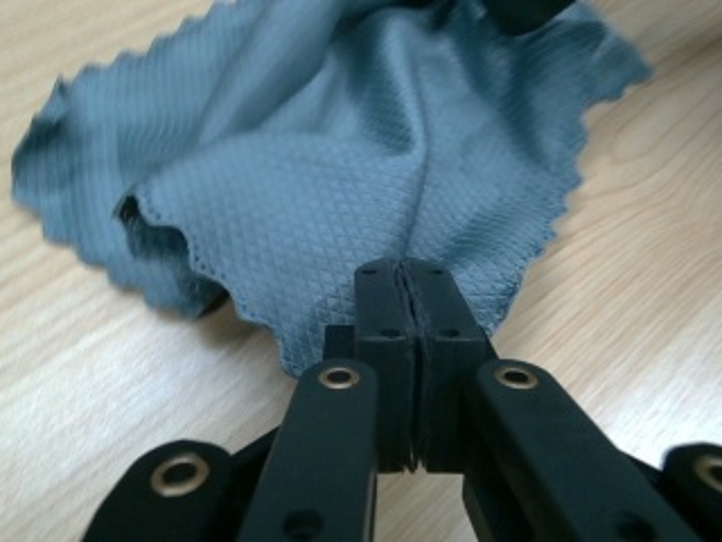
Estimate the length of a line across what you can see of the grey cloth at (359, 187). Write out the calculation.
Physical size ≈ 16.0 cm
Endpoints: (14, 187), (574, 187)
Apparent size = 574 − 14 = 560 px
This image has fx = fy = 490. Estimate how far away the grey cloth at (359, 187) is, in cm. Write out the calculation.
Distance from the camera = focal length × physical size / apparent size = 490 × 16.0 / 560 = 14.0 cm
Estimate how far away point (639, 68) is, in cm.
17.0
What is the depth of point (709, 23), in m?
0.185
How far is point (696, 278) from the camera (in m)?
0.134
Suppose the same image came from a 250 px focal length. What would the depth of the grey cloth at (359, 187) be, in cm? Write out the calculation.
Distance from the camera = focal length × physical size / apparent size = 250 × 16.0 / 560 = 7.1 cm
